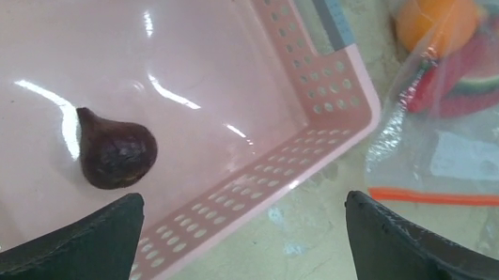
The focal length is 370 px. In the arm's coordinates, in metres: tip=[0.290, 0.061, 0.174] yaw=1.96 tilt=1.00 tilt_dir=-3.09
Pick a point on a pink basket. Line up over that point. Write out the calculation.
Pink basket: pixel (335, 88)
Where the gripper would land: (161, 186)
Error right in the image ≈ 0.124 m
Error up in the image ≈ 0.079 m
Image right, in the arm's axes = (cos(yaw), sin(yaw)) = (cos(1.96), sin(1.96)) = (-0.379, 0.925)
Image up, in the arm's axes = (-sin(yaw), cos(yaw)) = (-0.925, -0.379)
Move = error right · image right + error up · image up = 0.124 · (-0.379, 0.925) + 0.079 · (-0.925, -0.379) = (-0.120, 0.085) m
Goal = tip + move = (0.290, 0.061) + (-0.120, 0.085) = (0.170, 0.146) m
Distance to move = √((-0.120)² + 0.085²) = 0.147 m
Already lined up (within 0.02 m)? 0.147 ≥ 0.02, so no
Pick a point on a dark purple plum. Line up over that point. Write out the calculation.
Dark purple plum: pixel (116, 156)
Where the gripper would land: (161, 186)
Error right in the image ≈ -0.038 m
Error up in the image ≈ 0.021 m
Image right, in the arm's axes = (cos(yaw), sin(yaw)) = (cos(1.96), sin(1.96)) = (-0.379, 0.925)
Image up, in the arm's axes = (-sin(yaw), cos(yaw)) = (-0.925, -0.379)
Move = error right · image right + error up · image up = -0.038 · (-0.379, 0.925) + 0.021 · (-0.925, -0.379) = (-0.005, -0.043) m
Goal = tip + move = (0.290, 0.061) + (-0.005, -0.043) = (0.285, 0.018) m
Distance to move = √((-0.005)² + (-0.043)²) = 0.043 m
Already lined up (within 0.02 m)? 0.043 ≥ 0.02, so no
